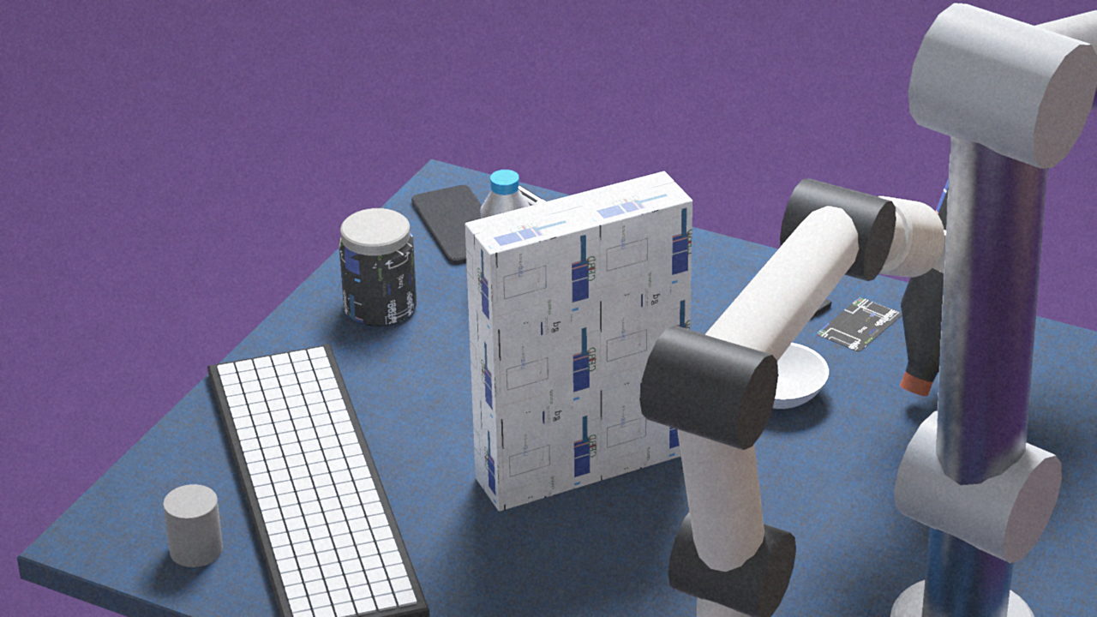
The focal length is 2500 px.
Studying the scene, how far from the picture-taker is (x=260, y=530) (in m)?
2.369

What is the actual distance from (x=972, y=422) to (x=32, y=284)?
2.499m

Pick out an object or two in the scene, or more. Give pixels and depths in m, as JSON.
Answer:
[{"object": "card", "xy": [859, 324], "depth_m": 2.652}, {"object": "cylinder", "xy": [193, 525], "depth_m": 2.318}]

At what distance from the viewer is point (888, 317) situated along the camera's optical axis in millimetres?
2662

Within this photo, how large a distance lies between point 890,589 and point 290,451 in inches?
23.74

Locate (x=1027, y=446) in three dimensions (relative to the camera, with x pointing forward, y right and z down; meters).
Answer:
(2.105, 0.403, 0.116)

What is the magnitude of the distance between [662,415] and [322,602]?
0.493m

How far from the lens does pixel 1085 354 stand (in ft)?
8.541

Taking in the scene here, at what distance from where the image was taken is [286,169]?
451.6cm

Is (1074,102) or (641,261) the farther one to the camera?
(641,261)

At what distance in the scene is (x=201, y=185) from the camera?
14.681ft

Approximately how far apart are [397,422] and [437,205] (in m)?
0.397

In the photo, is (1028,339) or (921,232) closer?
(1028,339)

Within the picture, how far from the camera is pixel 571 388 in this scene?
2.363 m

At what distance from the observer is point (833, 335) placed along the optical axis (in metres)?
2.636

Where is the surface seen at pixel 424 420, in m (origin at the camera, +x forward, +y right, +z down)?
(2.528, -0.125, 0.113)

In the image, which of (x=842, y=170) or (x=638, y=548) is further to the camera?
(x=842, y=170)

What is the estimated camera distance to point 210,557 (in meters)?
2.347
